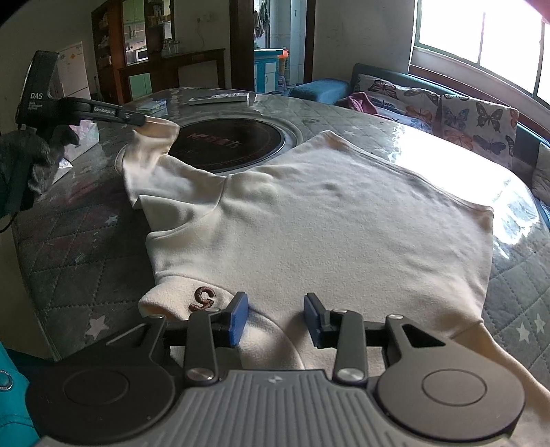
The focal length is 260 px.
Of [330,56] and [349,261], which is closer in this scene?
[349,261]

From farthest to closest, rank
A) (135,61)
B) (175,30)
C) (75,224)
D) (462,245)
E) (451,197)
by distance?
(135,61) → (175,30) → (451,197) → (75,224) → (462,245)

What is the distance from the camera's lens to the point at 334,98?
1.385m

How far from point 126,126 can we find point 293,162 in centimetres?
45.2

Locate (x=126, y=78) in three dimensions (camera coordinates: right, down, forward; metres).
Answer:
(-1.839, -1.982, 2.305)

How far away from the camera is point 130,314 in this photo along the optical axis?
0.543 feet

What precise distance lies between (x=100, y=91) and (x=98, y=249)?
4.901 m

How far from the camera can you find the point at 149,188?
0.260 metres

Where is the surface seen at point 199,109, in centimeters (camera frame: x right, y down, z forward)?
(-17.9, -30.8, 53.8)

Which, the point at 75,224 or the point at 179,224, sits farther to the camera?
the point at 75,224

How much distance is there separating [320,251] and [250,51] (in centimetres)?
269.0

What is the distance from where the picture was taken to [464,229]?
23.2 centimetres

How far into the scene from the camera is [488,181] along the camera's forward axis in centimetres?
33.7

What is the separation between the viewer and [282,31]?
10.322ft

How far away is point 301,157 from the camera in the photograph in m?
0.325

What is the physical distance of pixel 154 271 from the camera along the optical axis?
18.5cm

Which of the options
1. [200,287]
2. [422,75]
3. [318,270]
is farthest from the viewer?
[422,75]

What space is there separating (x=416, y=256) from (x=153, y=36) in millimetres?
3728

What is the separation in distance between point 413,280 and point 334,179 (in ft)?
0.505

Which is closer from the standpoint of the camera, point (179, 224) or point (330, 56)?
point (179, 224)

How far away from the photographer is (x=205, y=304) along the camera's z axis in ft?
0.521

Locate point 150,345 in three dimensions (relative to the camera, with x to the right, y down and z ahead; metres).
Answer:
(-0.038, 0.032, 0.066)

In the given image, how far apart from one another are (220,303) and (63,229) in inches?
9.51
